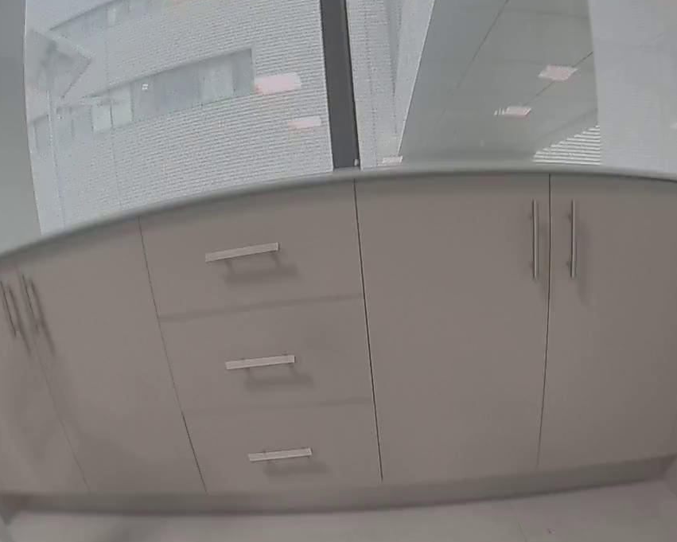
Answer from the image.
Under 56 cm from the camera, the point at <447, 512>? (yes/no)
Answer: No
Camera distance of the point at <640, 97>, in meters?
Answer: 0.996 m
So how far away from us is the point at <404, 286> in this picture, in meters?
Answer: 0.809 m
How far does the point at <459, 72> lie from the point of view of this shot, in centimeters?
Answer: 127.3 cm
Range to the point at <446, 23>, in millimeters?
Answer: 1262 mm
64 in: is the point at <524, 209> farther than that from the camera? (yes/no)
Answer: No
